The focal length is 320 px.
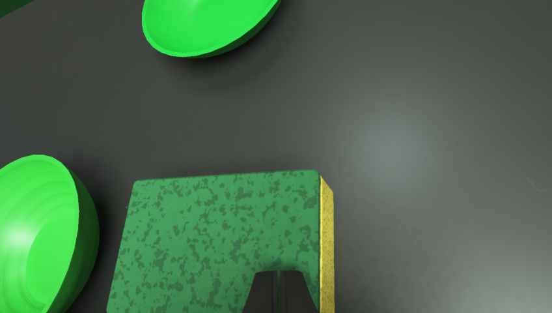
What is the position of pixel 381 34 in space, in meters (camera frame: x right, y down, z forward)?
(0.062, -0.071, 0.185)

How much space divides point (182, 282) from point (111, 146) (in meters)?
0.140

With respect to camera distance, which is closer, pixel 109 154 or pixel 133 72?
pixel 109 154

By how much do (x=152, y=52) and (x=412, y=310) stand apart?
24.7 centimetres

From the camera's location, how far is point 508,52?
6.14 inches

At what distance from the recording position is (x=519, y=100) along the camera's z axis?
147 mm

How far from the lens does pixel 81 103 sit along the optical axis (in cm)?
26.4

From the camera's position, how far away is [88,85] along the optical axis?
269mm

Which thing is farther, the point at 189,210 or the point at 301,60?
the point at 301,60

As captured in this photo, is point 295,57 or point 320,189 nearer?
point 320,189

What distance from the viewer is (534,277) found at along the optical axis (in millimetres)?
123

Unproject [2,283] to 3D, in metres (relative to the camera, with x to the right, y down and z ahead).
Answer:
(-0.178, 0.083, 0.206)

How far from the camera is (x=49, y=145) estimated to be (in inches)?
10.22

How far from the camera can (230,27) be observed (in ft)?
0.743

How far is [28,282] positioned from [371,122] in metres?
0.240

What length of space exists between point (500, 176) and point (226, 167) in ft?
0.456

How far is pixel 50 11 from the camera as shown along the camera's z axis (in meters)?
0.340
